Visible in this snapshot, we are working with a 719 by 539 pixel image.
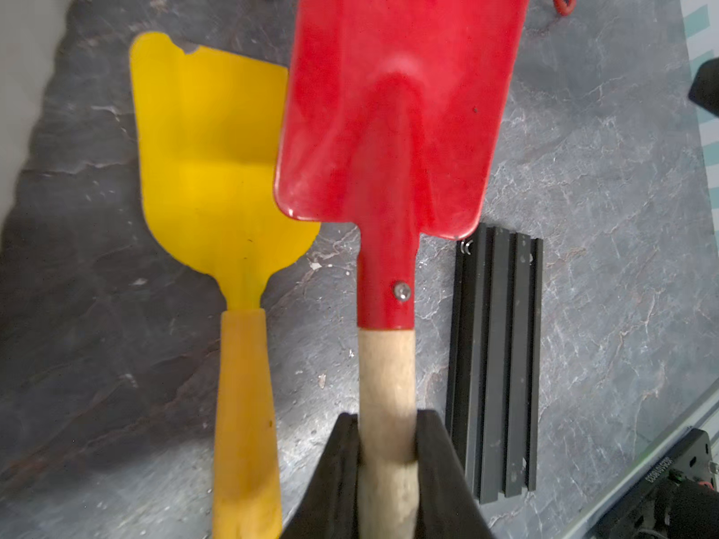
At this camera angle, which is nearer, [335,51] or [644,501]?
[335,51]

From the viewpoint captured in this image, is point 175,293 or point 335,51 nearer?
point 335,51

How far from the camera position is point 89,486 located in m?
0.12

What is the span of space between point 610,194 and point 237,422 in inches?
13.52

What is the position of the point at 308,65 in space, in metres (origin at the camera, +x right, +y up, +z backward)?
(-0.014, 0.054, -0.084)

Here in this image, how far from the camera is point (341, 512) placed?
0.07 meters

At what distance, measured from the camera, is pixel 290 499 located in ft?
0.48

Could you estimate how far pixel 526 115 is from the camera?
0.738ft

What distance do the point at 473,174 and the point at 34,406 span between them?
16.9 centimetres

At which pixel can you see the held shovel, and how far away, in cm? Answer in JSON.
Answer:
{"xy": [397, 117], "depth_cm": 8.4}

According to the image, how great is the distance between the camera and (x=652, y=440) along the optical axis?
10.77 inches

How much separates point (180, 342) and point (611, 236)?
342 mm

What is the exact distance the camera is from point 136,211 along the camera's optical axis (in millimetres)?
131

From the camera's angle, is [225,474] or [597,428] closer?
[225,474]

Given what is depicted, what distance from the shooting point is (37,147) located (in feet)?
0.39

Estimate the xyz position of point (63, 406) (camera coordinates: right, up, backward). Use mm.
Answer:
(-107, -46, -121)

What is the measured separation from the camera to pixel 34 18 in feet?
0.38

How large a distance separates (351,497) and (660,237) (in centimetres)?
41.0
